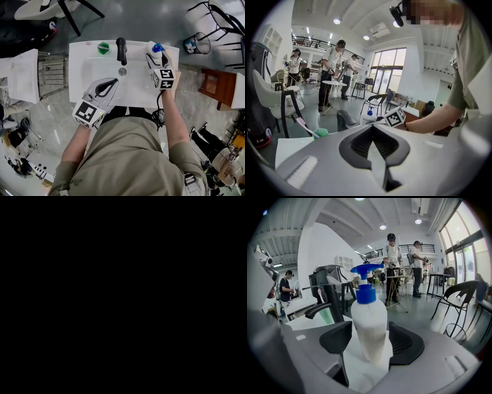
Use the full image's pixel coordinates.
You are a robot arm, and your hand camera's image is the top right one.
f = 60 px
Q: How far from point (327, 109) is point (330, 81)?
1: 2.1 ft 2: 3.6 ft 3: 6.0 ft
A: 1
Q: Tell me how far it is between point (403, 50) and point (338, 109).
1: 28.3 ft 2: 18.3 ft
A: 2
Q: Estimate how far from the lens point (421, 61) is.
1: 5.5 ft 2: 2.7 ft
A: 1
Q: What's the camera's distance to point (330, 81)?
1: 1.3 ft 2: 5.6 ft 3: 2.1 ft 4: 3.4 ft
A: 4
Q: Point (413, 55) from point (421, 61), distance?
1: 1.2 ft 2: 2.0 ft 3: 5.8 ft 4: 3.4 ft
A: 3
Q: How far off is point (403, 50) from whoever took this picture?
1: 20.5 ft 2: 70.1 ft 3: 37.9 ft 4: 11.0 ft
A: 4
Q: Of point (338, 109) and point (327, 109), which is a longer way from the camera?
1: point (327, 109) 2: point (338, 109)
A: 2
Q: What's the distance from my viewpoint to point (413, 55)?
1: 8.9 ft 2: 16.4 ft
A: 1
